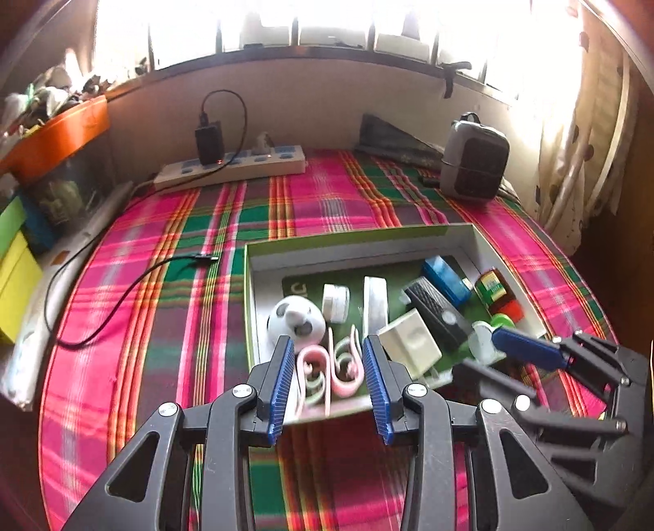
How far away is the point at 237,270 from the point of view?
23.4cm

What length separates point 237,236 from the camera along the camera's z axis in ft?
0.876

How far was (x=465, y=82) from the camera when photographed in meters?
0.361

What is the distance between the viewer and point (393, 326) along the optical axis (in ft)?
0.533

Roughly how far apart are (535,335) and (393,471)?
0.172m

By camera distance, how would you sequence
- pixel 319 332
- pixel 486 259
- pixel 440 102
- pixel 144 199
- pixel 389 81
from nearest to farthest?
pixel 319 332, pixel 486 259, pixel 144 199, pixel 389 81, pixel 440 102

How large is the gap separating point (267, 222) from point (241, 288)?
99mm

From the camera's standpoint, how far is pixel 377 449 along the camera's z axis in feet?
0.450

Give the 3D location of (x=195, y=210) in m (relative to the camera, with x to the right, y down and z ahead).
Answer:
(-0.180, -0.093, 0.307)

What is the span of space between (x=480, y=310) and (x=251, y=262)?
0.225 meters

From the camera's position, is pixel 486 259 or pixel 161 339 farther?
pixel 486 259

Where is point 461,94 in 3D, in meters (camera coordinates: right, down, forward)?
(0.295, -0.402, 0.383)

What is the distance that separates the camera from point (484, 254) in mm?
236

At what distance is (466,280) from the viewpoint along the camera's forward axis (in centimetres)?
22.4

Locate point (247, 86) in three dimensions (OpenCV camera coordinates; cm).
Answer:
(-14.2, -34.5, 34.2)

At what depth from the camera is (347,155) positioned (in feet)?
1.476

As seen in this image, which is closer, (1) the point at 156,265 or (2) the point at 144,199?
(1) the point at 156,265

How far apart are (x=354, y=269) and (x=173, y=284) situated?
0.593ft

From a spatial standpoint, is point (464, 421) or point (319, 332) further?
point (319, 332)

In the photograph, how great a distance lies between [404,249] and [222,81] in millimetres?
427

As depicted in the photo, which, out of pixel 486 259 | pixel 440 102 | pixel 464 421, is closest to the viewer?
pixel 464 421

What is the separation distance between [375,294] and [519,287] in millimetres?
146

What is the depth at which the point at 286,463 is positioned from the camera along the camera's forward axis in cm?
12.9
